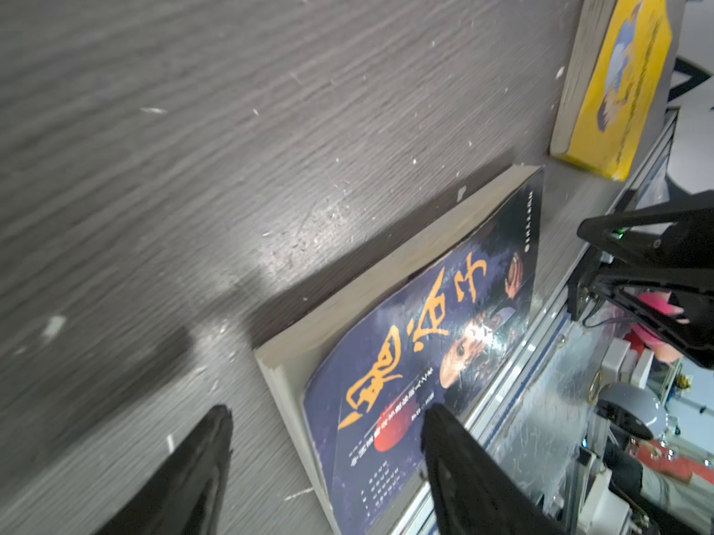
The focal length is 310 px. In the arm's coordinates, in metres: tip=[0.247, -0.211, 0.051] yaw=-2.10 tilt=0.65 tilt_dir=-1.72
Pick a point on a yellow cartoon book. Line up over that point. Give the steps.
Yellow cartoon book: at (623, 34)
Where the gripper would land: (289, 388)
Offset right in the picture: about 0.304 m
Offset up in the picture: about 0.169 m
Picture right, in the arm's axes = (cos(yaw), sin(yaw)) = (cos(-2.10), sin(-2.10)) = (-0.505, -0.863)
Picture up, in the arm's axes = (-sin(yaw), cos(yaw)) = (0.863, -0.505)
Move = offset right * picture right + offset up * picture up = 0.304 * (-0.505, -0.863) + 0.169 * (0.863, -0.505) = (-0.008, -0.348) m
New position = tip + move = (0.247, -0.211) + (-0.008, -0.348) = (0.239, -0.559) m
Distance to move = sqrt((-0.008)^2 + (-0.348)^2) = 0.348 m
Lined up before the move (within 0.02 m)? 0.348 >= 0.02, so no
